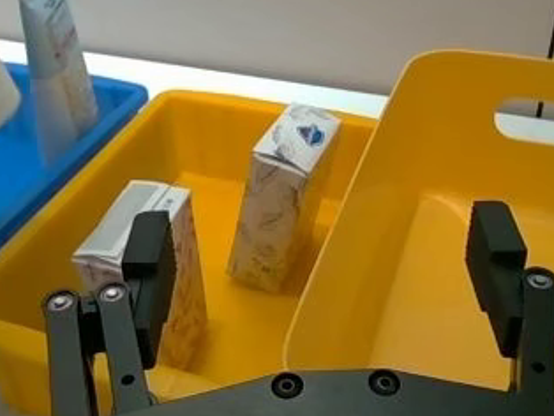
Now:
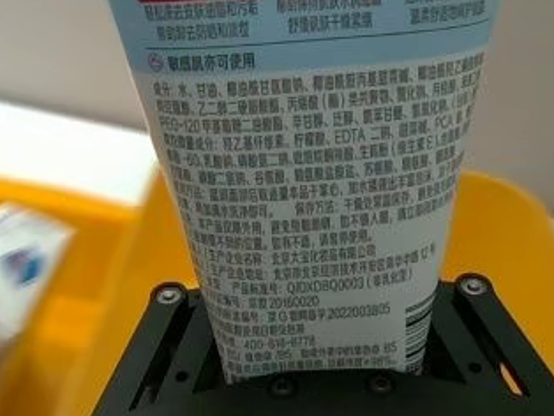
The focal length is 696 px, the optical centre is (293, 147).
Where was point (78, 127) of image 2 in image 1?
[334, 93]
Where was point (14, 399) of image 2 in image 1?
[302, 257]
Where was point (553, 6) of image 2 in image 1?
out of view
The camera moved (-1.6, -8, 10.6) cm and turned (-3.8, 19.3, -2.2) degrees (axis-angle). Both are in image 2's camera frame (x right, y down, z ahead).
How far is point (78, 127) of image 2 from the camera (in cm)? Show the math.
In image 1: (334, 93)
Lens distortion: small
Without the rotation = (334, 93) rotated by (3.8, -19.3, 2.2) degrees = (97, 40)
Parallax in y = 40 - 127 = -87 px
Pixels from centre = 40 - 147 = -107 px
Depth = (focal length * move down - pixels from centre * move ahead) / parallax = (696 * (-8) - (-107) * 10.6) / (-87) = (-5568 - (-1134.2)) / (-87) = -4433.8 / (-87) = 51.0 cm
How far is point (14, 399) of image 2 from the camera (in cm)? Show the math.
In image 1: (302, 257)
Lens distortion: small
Without the rotation = (302, 257) rotated by (3.8, -19.3, 2.2) degrees = (57, 210)
Parallax in y = 210 - 399 = -189 px
Pixels from centre = 210 - 147 = 63 px
Depth = (focal length * move down - pixels from centre * move ahead) / parallax = (696 * (-8) - 63 * 10.6) / (-189) = (-5568 - 667.8) / (-189) = -6235.8 / (-189) = 33.0 cm
